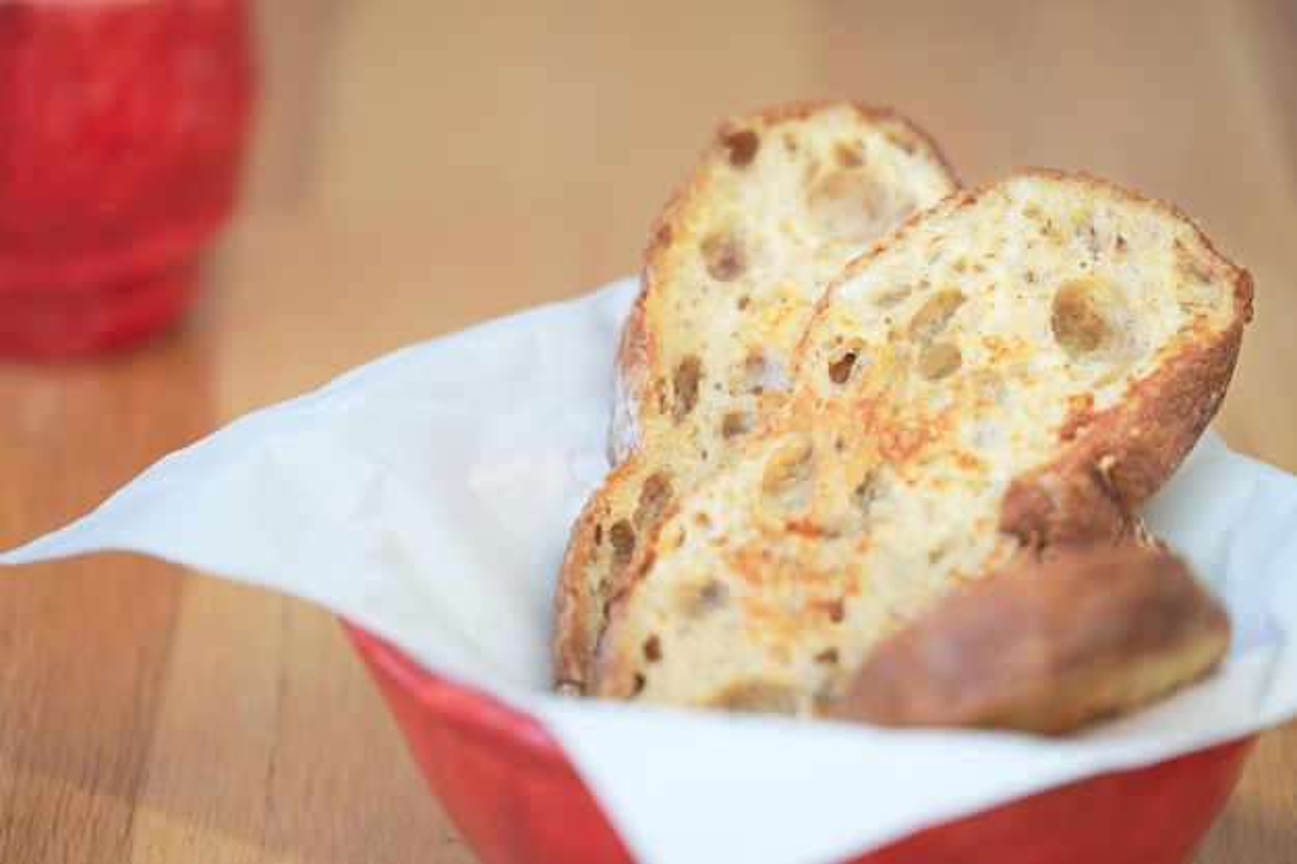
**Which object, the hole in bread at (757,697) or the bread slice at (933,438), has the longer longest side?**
bread slice

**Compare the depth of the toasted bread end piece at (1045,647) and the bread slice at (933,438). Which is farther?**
bread slice

